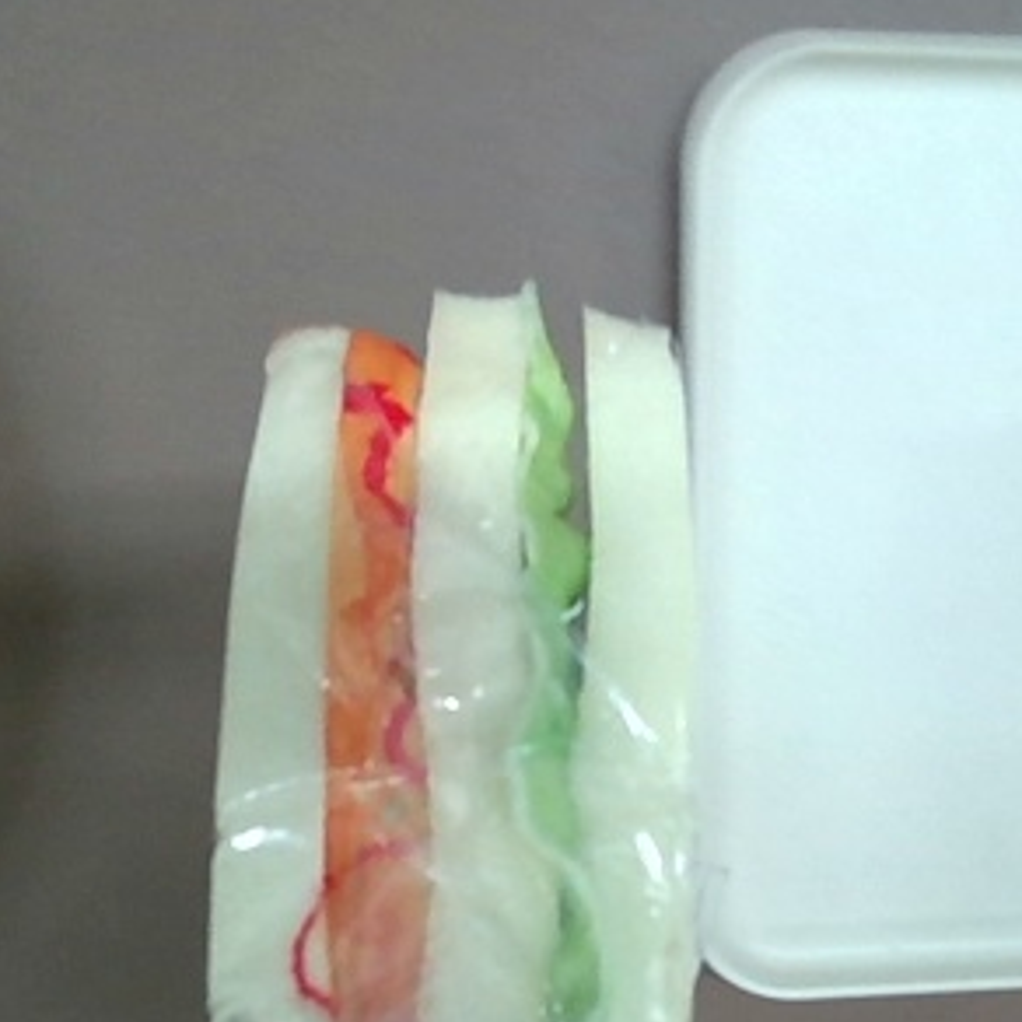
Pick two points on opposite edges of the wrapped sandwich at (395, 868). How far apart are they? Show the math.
Real size: about 3.9 cm
Edges: (211, 868), (691, 868)
Size in pixels = 691 - 211 = 480 px
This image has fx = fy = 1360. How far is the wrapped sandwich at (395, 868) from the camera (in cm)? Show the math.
Distance = focal length * real size / size in pixels = 1360 * 3.9 / 480 = 11.1 cm
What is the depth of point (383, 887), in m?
0.107
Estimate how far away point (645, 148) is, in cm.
35.7
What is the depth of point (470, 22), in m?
0.347
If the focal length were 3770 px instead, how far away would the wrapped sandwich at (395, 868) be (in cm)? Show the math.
Distance = focal length * real size / size in pixels = 3770 * 3.9 / 480 = 30.6 cm
